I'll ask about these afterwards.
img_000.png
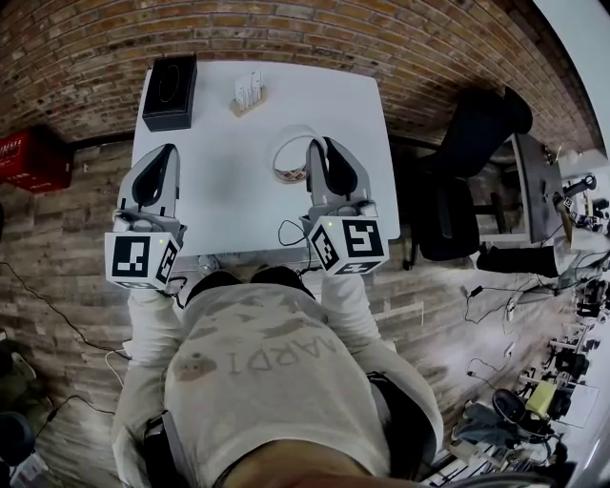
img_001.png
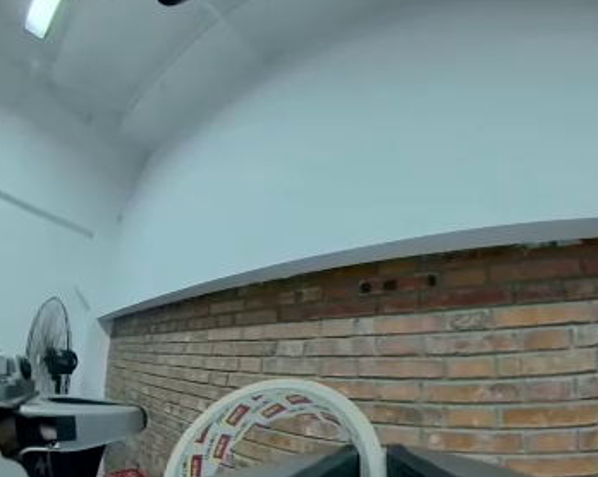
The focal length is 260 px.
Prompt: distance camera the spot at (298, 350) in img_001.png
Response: 79.0 cm

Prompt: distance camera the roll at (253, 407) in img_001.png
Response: 12.2 cm

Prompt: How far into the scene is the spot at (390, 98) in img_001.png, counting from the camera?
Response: 89.1 cm

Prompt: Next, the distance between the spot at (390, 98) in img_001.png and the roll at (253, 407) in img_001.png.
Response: 103.1 cm

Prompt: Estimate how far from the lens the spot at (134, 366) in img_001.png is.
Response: 154.2 cm

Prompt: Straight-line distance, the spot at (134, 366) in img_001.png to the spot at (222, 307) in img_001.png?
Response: 100.5 cm

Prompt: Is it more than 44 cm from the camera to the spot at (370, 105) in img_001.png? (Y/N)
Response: Y

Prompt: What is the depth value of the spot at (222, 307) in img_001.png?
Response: 114.1 cm

